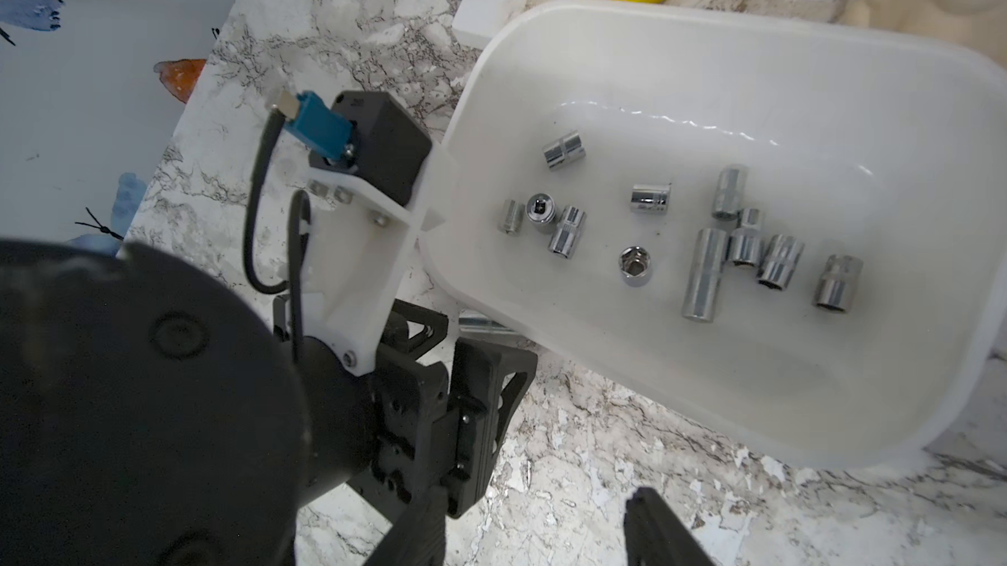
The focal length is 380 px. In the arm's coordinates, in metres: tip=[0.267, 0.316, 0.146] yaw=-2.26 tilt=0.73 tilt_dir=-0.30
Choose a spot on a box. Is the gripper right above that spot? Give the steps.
Box: pixel (740, 20)
Going straight down, the gripper lands at: (602, 438)
Offset right in the picture: about 0.078 m
Offset up in the picture: about 0.179 m
Picture right, in the arm's axes = (cos(yaw), sin(yaw)) = (cos(-2.26), sin(-2.26)) = (-0.636, -0.772)
Picture up, in the arm's axes = (-sin(yaw), cos(yaw)) = (0.772, -0.636)
Move = offset right * picture right + offset up * picture up = 0.078 * (-0.636, -0.772) + 0.179 * (0.772, -0.636) = (0.089, -0.174) m
Target = tip + move = (0.267, 0.316) + (0.089, -0.174) = (0.356, 0.142) m
Distance to move = sqrt(0.089^2 + (-0.174)^2) = 0.195 m
Lined up (within 0.02 m)? 0.195 >= 0.02, so no
